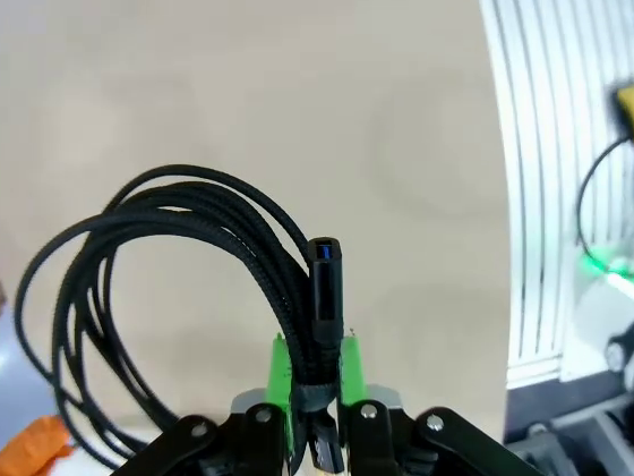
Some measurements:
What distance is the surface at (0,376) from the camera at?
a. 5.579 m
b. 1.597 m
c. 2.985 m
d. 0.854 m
b
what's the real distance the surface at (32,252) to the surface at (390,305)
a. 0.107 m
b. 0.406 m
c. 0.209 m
b
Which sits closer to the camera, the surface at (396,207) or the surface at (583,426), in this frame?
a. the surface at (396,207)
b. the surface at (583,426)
a
